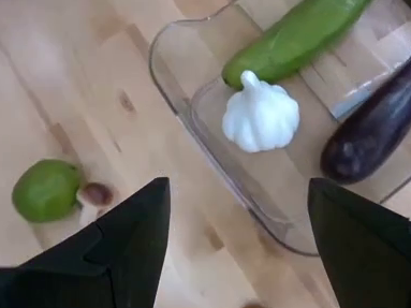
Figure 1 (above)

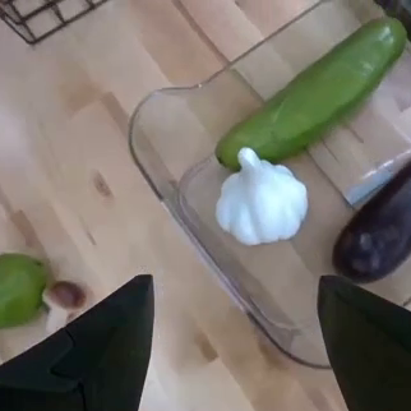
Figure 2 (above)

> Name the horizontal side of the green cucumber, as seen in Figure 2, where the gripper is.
left
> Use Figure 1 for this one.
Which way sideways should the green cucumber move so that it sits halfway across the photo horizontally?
left
